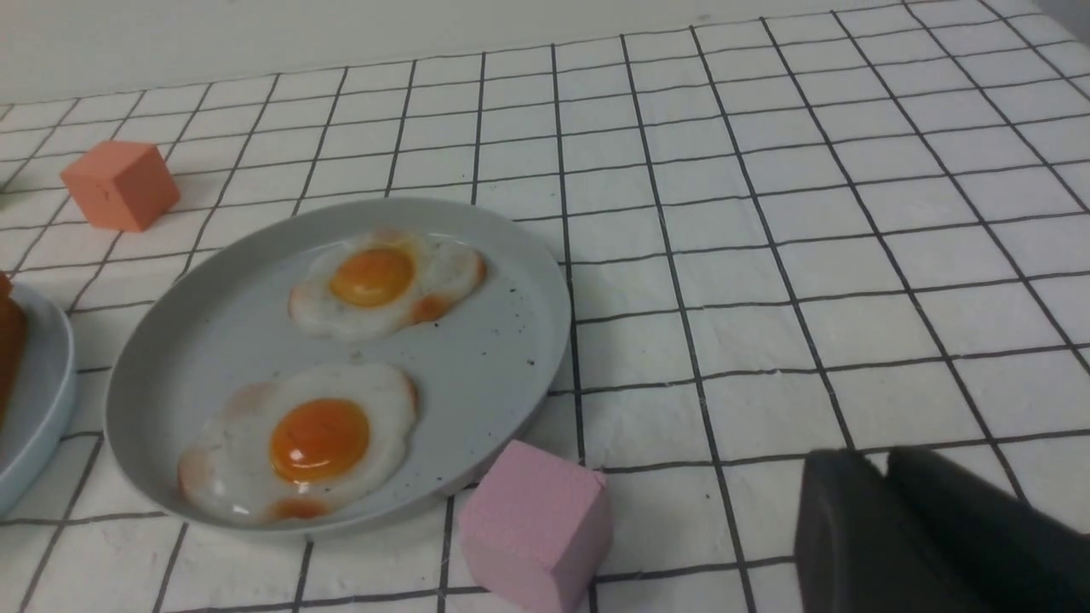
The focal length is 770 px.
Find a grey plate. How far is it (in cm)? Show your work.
Location: (502, 341)
Endpoints: (105, 419), (569, 319)
Span in pixels = sqrt((569 - 105)**2 + (419 - 319)**2) = 475 px
Real span ~ 18.2 cm
Distance = focal length * real span / span in pixels = 770 * 18.2 / 475 = 29.5 cm
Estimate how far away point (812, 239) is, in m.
0.353
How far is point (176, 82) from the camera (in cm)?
54.8
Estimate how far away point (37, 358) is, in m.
0.344
